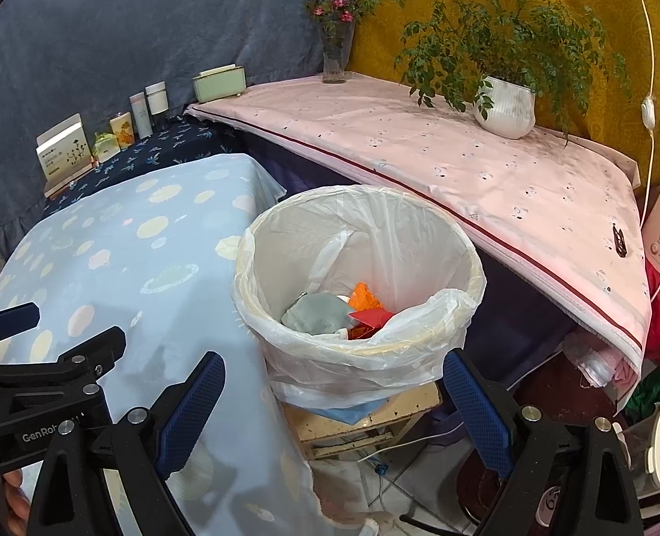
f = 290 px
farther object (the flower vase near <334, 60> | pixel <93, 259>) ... the flower vase near <334, 60>
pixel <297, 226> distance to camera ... 37 cm
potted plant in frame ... yes
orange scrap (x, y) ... <364, 296>
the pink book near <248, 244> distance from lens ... not in view
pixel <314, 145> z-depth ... 46 cm
